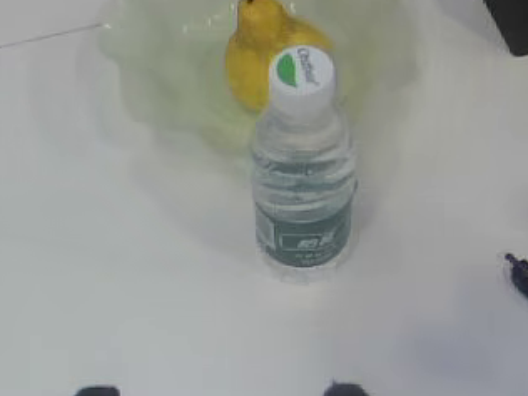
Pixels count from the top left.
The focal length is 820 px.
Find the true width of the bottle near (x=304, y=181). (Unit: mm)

54 mm

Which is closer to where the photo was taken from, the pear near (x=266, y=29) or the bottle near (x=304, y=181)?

the bottle

